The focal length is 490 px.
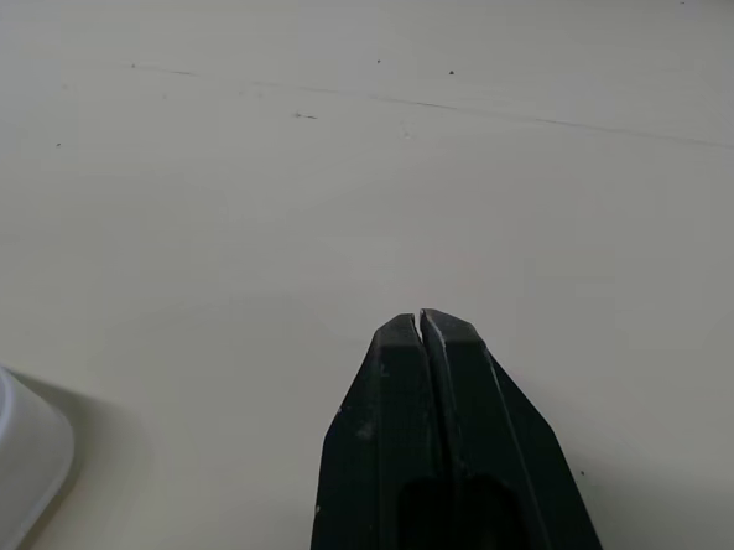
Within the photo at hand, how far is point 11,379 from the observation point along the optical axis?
111 millimetres

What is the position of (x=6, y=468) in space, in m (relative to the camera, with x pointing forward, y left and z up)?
(0.098, 0.073, -0.039)

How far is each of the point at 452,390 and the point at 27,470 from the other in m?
0.09

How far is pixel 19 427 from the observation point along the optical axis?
102 mm

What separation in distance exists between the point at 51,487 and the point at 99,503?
0.040 feet

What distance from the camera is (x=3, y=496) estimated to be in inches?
3.82

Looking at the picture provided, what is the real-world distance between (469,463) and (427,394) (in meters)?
0.01

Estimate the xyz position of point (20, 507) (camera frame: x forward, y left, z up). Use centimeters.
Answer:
(9.8, 7.0, -4.7)

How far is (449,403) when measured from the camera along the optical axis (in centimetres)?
6.7

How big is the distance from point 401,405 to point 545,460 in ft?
0.06

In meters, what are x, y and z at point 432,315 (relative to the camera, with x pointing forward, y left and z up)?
(0.088, -0.012, -0.007)

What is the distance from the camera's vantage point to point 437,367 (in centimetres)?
7.4

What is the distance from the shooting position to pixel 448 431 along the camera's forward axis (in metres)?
0.07

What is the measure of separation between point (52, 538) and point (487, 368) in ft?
0.31

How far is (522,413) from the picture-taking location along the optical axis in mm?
67

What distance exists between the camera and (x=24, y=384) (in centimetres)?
11.9

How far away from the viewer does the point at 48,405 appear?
0.11 meters

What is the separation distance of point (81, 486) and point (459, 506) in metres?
0.09
